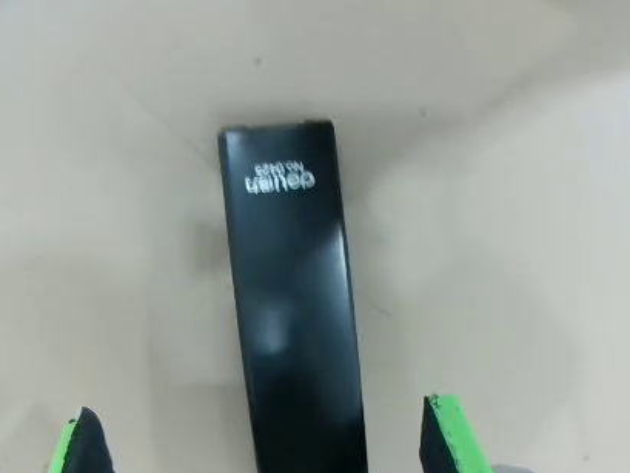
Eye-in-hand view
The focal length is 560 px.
real distance pixel <412, 284> to the flat-lying black stapler located at <291, 348> (centimetres)	6
pixel <25, 427> distance from pixel <80, 94> (centimetres)	11
farther target (the flat-lying black stapler located at <291, 348>, pixel <621, 276>)	pixel <621, 276>
pixel <421, 94> distance from lens (centimetres)	17
viewer distance to pixel <80, 94> (centimetres)	16
pixel <256, 421> distance from viewpoint (centimetres)	12
